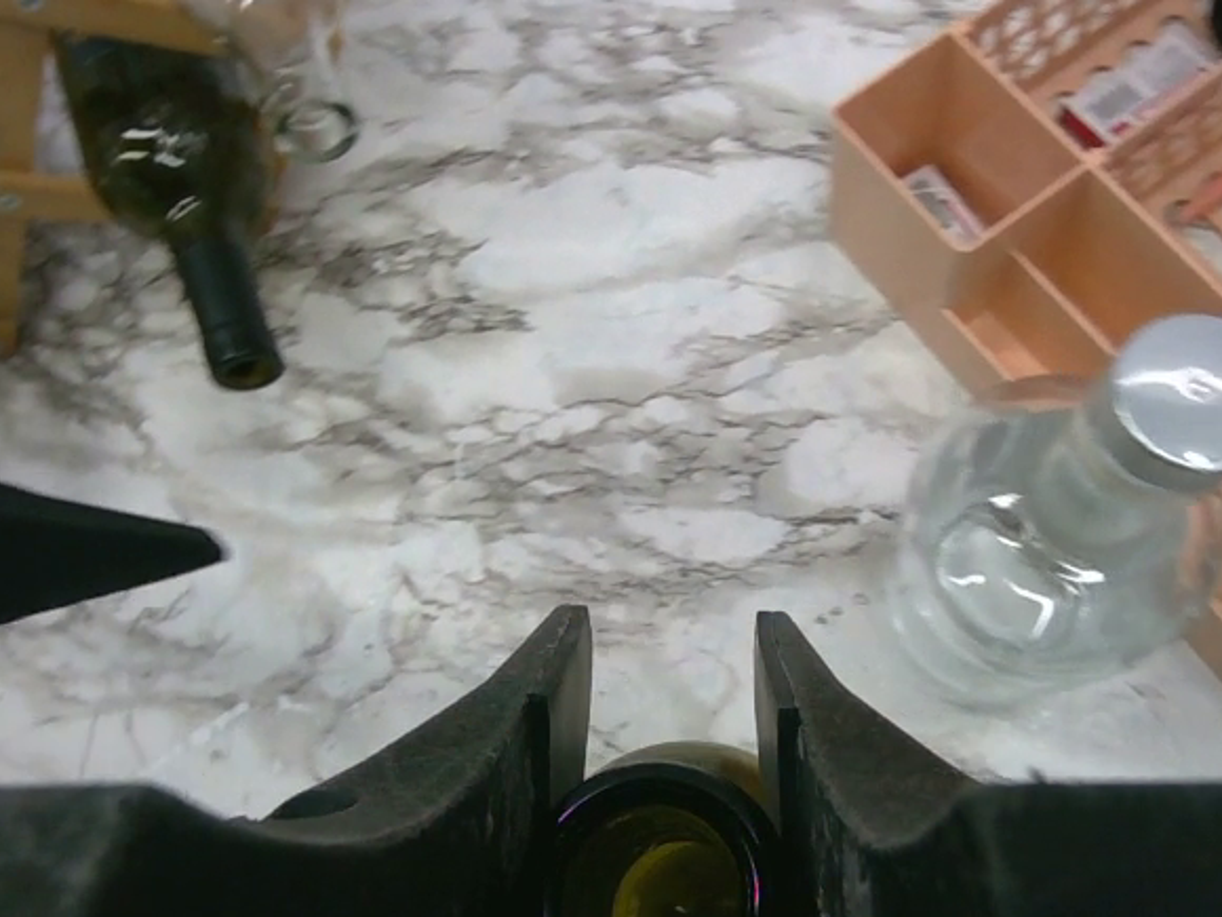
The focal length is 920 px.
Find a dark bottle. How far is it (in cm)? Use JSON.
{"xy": [165, 121], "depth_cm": 38.4}
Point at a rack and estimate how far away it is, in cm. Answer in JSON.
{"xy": [1027, 300], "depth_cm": 37.8}
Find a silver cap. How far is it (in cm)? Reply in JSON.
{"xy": [1189, 405], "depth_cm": 16.9}
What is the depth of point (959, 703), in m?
0.383
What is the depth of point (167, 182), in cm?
38.4
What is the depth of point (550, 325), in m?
0.453
